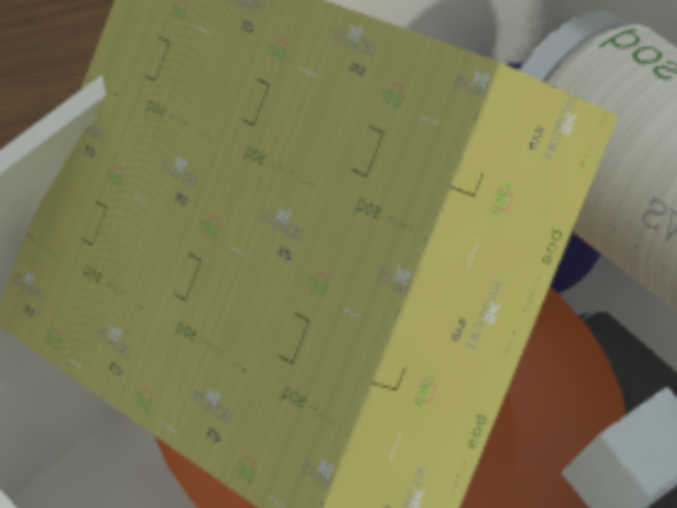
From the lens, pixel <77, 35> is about 1.054 metres away.
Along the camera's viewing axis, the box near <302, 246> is 0.656 metres out.
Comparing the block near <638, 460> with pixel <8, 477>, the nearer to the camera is the block near <638, 460>.
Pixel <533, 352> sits 0.863 metres from the camera.
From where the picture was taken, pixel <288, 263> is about 0.660 metres away.
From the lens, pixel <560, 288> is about 0.949 metres away.
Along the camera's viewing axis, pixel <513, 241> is 0.634 metres out.
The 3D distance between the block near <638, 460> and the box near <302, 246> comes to 0.177 metres.
